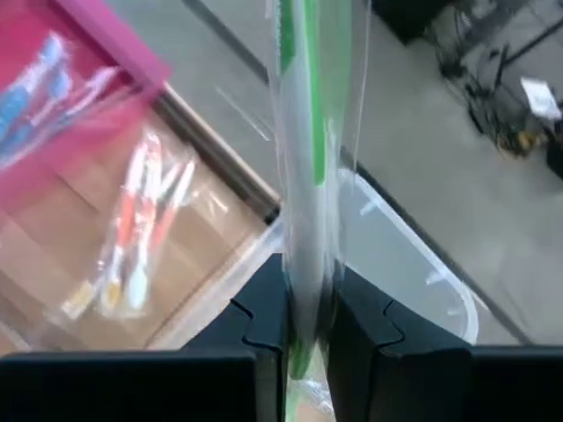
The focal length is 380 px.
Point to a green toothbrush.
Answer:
[305,106]

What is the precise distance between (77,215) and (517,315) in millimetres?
2131

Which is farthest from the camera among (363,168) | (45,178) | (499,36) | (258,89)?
(499,36)

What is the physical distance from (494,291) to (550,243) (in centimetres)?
70.8

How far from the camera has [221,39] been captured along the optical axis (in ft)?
5.662

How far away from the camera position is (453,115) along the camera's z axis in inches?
93.97

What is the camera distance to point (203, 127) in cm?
42.7

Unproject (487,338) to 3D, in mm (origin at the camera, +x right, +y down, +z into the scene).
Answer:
(936, 578, 1755)

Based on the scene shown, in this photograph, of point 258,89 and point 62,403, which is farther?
point 258,89

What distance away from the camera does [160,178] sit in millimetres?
387

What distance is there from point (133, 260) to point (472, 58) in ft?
9.958

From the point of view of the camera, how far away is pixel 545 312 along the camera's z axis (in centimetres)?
201.5

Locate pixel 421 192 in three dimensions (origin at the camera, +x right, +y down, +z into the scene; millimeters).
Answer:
(710, -93, 1956)

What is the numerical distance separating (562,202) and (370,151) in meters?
1.589

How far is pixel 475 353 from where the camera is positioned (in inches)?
1.54

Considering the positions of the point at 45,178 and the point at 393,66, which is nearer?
the point at 45,178

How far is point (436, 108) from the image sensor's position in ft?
7.658

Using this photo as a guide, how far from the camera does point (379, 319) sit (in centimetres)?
6.9
